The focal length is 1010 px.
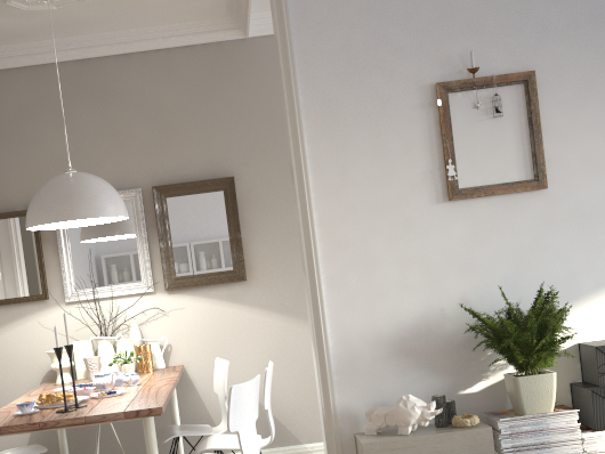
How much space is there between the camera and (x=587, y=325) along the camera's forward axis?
415 centimetres

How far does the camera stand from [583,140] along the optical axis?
418 cm

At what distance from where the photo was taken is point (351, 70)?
4.13 metres

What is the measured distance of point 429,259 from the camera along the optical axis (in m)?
4.11

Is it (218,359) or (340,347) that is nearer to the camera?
(340,347)

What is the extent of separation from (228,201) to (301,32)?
7.19 feet

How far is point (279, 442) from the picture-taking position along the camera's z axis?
20.2 ft

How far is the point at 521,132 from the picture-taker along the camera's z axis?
4.17 metres

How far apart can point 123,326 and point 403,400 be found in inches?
107

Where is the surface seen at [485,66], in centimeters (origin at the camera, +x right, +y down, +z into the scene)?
(72, -63, 417)

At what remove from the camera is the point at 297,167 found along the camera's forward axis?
410cm

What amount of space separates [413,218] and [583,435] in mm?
1058

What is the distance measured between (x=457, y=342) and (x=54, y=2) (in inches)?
110

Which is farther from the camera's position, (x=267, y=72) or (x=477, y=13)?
(x=267, y=72)

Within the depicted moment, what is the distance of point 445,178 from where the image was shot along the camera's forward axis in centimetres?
414

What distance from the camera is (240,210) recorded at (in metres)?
6.20

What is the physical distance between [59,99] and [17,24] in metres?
0.62

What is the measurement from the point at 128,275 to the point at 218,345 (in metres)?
0.70

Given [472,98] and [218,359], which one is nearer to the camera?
[472,98]

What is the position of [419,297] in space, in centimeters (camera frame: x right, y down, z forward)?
(47, 28, 410)

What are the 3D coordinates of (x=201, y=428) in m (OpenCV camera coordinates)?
(-0.58, 1.17, 5.78)
